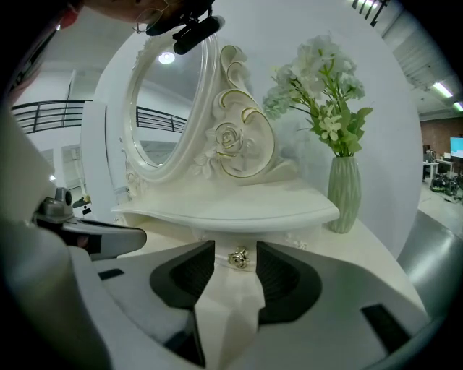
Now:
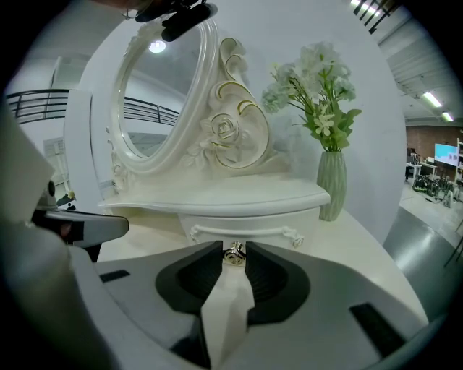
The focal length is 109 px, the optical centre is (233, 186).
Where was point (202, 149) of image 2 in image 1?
[208, 158]
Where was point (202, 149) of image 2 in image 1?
[208, 159]
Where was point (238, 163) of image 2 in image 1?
[244, 172]
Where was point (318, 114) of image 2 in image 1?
[324, 117]
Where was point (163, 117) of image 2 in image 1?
[176, 126]
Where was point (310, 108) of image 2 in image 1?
[316, 110]
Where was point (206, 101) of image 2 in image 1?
[210, 111]
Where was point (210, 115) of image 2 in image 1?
[214, 124]
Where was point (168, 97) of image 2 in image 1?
[181, 106]
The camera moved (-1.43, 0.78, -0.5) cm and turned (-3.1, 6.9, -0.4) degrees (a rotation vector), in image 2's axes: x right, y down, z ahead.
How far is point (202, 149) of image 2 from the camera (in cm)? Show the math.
Match in image 1: (208, 158)
Lens distortion: small
Without the rotation = (208, 158) rotated by (3.1, -6.9, 0.4) degrees = (193, 150)
Shift in x = 193 - 202 = -9 px, too small to triangulate
Depth ≈ 23.1 cm
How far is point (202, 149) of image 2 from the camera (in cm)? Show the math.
Match in image 1: (208, 159)
Lens distortion: small
Without the rotation = (208, 159) rotated by (3.1, -6.9, 0.4) degrees = (193, 151)
Shift in x = 193 - 202 = -9 px, too small to triangulate
Depth ≈ 23.2 cm
